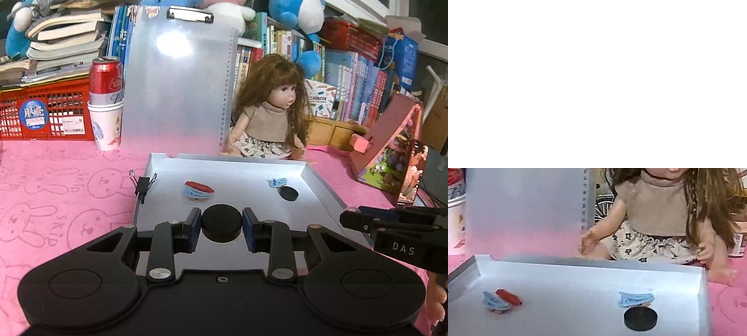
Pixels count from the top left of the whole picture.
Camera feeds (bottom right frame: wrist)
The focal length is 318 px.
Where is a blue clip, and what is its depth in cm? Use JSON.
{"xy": [636, 298], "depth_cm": 33.9}
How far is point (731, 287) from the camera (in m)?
0.371
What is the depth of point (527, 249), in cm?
46.8
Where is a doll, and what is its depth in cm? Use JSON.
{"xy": [669, 195], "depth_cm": 39.4}
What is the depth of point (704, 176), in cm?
37.7
